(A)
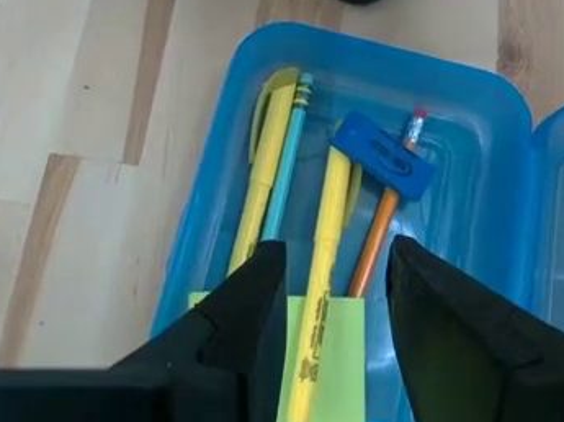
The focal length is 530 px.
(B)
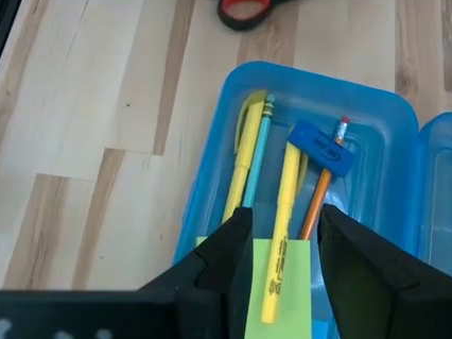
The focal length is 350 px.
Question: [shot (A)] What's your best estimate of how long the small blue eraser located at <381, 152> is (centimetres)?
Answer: 5.0 cm.

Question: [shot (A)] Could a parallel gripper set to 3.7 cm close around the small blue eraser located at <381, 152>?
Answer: Yep.

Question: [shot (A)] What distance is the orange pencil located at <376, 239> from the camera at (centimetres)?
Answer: 25.2 cm.

